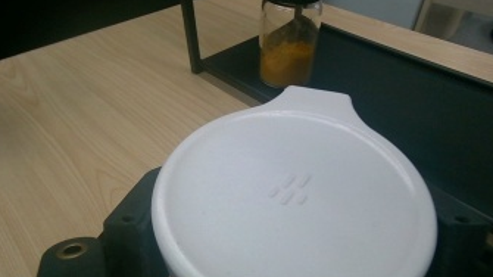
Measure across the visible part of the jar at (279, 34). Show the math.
True size ≈ 5.5 cm
Edges: (259, 33), (315, 38)
Size in pixels = √((315 - 259)² + (38 - 33)²) = 56 px
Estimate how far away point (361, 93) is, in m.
0.347
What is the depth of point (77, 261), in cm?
6.3
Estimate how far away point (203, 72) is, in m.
0.393
